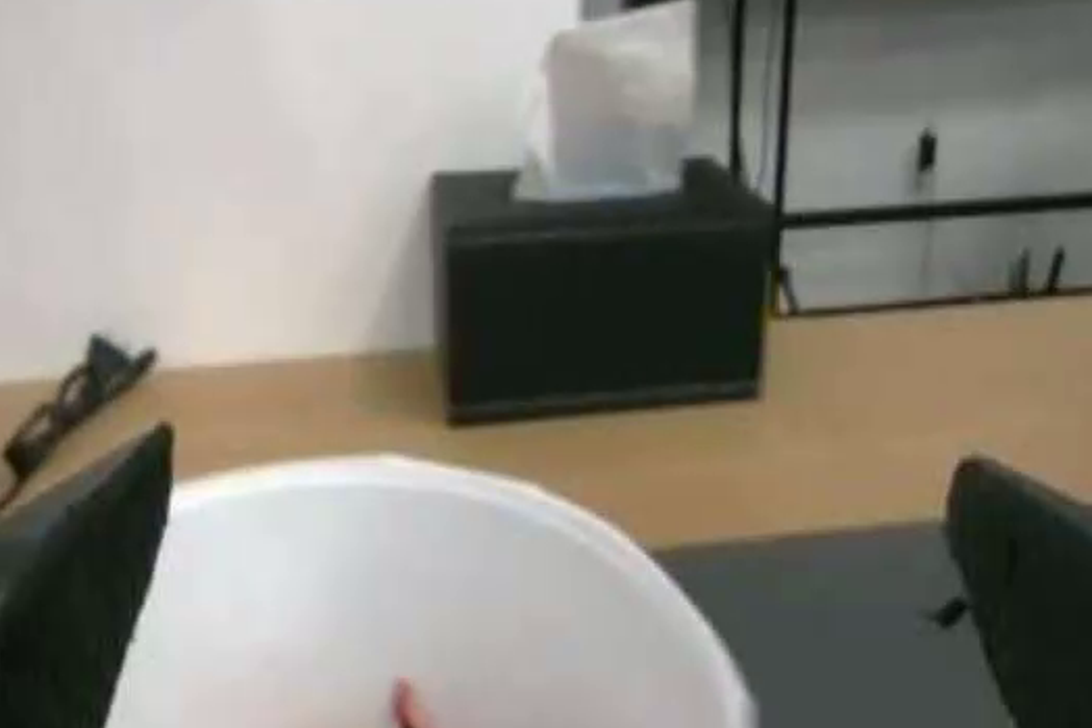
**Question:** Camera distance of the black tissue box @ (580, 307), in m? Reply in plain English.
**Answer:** From where the picture was taken, the black tissue box @ (580, 307) is about 0.626 m away.

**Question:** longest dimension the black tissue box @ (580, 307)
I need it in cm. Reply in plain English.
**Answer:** Along its longest axis, the black tissue box @ (580, 307) measures 20.8 cm.

